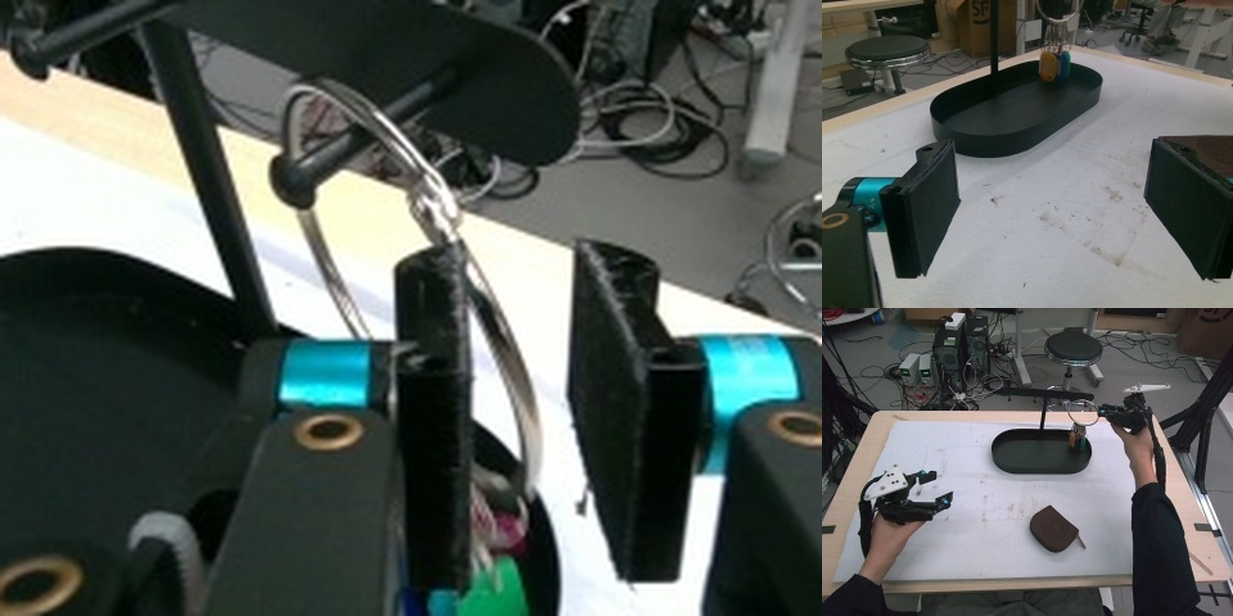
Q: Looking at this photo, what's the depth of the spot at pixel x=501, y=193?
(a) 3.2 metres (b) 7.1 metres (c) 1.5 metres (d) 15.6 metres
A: c
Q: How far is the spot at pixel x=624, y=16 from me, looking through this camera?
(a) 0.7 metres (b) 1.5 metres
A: b
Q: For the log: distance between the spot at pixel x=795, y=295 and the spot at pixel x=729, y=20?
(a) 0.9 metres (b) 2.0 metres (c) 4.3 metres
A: a
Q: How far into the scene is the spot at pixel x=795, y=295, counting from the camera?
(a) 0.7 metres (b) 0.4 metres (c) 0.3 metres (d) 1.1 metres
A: d
